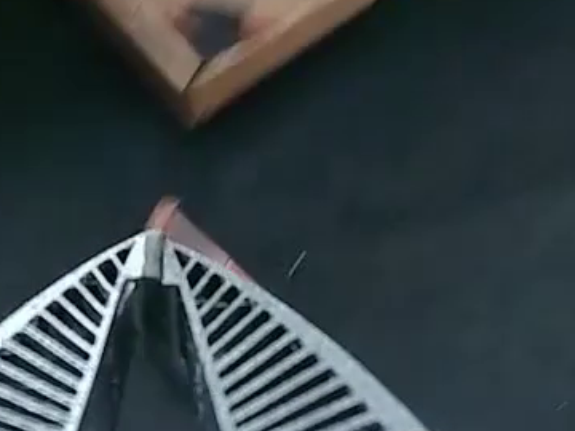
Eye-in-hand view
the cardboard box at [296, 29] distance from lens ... 39 centimeters
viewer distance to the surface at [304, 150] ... 39 centimeters
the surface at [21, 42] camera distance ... 40 centimeters
